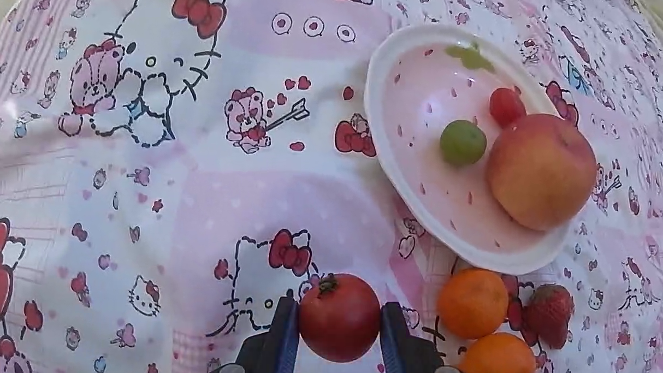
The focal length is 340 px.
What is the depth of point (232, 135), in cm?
18.8
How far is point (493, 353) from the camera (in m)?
0.152
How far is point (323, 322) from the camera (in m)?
0.110
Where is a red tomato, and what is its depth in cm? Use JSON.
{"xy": [338, 330], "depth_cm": 11.0}
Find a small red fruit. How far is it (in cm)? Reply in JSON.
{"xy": [506, 105], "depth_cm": 23.6}
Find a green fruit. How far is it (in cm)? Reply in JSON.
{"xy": [462, 141], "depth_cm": 20.4}
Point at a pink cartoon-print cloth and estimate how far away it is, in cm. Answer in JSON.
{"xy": [145, 202], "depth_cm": 14.5}
